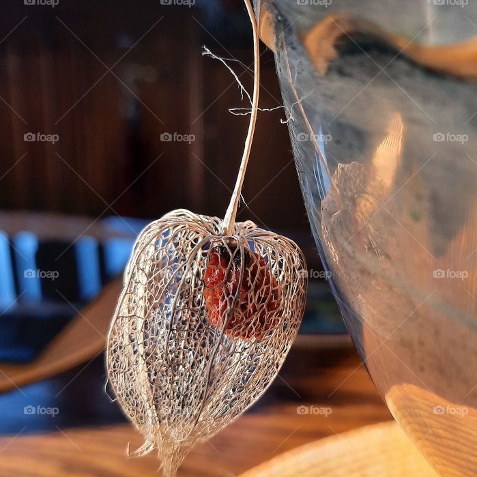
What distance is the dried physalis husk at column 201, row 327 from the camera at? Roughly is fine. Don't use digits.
nineteen centimetres
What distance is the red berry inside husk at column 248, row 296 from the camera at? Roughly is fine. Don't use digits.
eighteen centimetres
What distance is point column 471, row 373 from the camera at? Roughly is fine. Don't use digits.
thirteen centimetres
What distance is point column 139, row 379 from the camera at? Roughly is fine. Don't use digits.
nineteen centimetres
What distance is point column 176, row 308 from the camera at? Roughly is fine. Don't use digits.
eighteen centimetres
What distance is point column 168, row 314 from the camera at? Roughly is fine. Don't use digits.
eighteen centimetres
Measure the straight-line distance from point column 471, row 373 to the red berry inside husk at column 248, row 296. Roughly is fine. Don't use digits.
seven centimetres
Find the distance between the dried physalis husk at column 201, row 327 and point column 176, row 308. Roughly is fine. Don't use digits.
one centimetre
